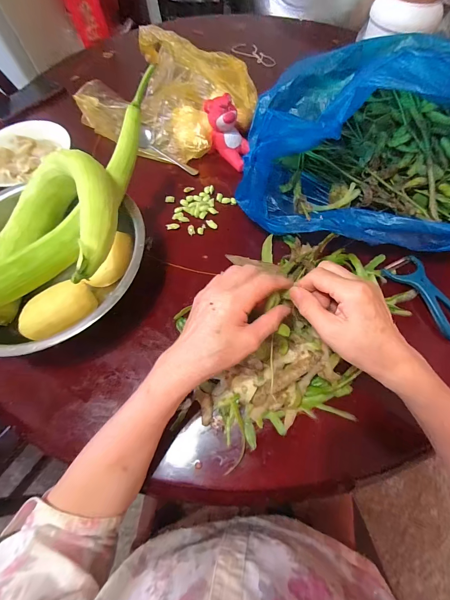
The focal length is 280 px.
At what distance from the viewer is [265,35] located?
0.943 m

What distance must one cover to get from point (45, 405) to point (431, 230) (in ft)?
1.906

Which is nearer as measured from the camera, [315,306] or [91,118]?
[315,306]

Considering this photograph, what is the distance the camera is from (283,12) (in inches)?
41.22

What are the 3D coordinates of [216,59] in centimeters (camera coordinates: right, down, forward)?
(-1.8, -53.8, 61.1)

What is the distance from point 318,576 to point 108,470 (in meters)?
0.213

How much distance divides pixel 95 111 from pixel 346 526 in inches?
37.17

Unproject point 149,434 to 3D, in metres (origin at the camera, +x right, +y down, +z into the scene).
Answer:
(-0.074, 0.133, 0.291)

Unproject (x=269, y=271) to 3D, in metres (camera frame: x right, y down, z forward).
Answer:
(0.070, -0.045, 0.432)

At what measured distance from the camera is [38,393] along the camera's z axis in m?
0.399

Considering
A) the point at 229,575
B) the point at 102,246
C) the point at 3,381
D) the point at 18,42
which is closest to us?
the point at 229,575

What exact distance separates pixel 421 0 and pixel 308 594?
927 mm

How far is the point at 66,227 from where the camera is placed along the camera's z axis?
0.413 metres

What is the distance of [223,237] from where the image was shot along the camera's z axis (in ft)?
1.589

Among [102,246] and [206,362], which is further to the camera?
[102,246]

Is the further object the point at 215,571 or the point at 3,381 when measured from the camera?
the point at 3,381

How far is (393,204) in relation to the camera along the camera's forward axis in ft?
1.373

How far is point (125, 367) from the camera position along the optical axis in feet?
1.342

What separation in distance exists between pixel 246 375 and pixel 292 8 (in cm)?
141.3

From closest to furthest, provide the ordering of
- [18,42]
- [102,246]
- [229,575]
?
[229,575]
[102,246]
[18,42]

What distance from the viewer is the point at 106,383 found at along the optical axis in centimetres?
40.0

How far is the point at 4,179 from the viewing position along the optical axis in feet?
1.748

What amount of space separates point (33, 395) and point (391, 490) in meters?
1.070
